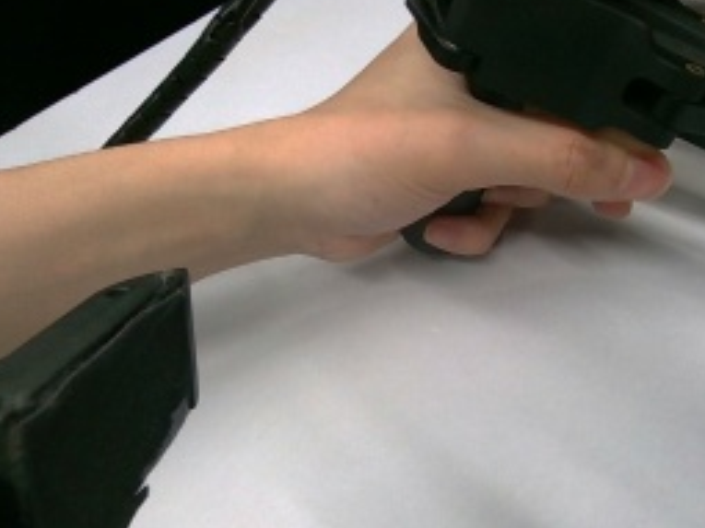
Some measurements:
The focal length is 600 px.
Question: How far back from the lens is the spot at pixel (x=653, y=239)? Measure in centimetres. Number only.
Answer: 20.0

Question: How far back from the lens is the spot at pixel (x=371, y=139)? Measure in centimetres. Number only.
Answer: 17.5

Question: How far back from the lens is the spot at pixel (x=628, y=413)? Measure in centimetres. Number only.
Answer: 16.4

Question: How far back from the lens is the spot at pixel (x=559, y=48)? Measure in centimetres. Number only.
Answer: 13.8

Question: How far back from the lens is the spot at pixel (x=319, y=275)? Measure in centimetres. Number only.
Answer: 26.0

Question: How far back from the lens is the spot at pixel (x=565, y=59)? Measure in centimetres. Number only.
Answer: 13.9

